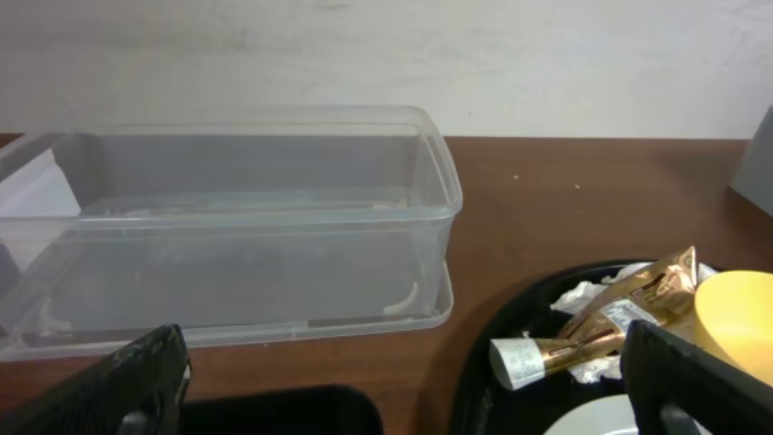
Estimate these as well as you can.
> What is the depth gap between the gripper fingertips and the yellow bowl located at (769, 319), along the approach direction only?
Approximately 17.1 cm.
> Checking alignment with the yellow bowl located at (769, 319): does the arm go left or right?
Right.
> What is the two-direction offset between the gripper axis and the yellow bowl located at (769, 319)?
25.8 cm to the right, 14.9 cm down.
